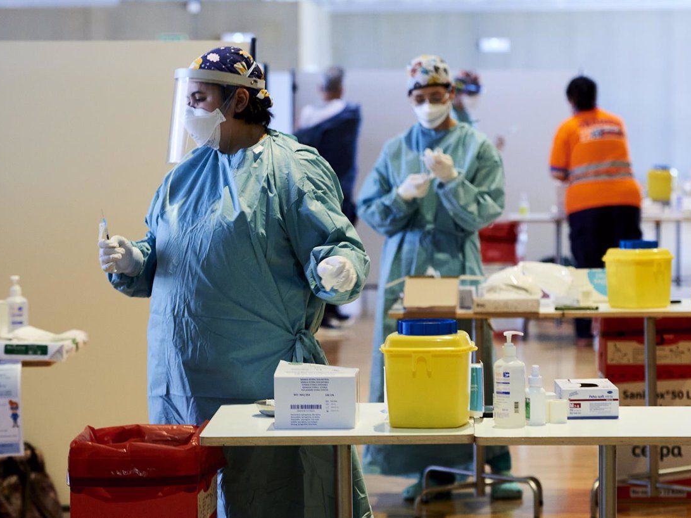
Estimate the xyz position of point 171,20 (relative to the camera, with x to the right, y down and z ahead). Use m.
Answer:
(-2.12, -2.91, 23.95)

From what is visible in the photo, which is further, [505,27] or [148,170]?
[505,27]

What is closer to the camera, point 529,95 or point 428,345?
point 428,345

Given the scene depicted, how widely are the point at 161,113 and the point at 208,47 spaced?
1.09 feet

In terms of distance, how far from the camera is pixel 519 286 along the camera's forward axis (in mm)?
6813

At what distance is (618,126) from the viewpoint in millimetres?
11541

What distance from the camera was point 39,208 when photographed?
7253 mm

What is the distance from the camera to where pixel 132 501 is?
4.22m

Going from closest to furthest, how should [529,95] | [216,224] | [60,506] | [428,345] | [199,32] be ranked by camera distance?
[428,345]
[216,224]
[60,506]
[529,95]
[199,32]

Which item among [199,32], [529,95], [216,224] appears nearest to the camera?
[216,224]

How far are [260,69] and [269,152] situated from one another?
0.23 m

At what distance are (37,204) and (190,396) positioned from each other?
98.4 inches

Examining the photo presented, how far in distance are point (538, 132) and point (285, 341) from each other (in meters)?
14.3

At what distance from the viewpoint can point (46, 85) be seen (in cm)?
714

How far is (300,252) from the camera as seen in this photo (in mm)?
4930

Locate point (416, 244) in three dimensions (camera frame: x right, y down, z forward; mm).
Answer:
(276, -58, 7645)

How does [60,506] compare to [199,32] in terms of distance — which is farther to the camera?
[199,32]

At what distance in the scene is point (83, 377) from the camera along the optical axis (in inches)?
288

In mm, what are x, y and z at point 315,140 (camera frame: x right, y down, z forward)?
(-236, -935, 15523)

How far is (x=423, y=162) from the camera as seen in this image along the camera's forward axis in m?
7.68

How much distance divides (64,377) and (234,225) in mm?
2665

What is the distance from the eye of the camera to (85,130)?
717 centimetres

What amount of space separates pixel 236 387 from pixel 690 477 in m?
3.05
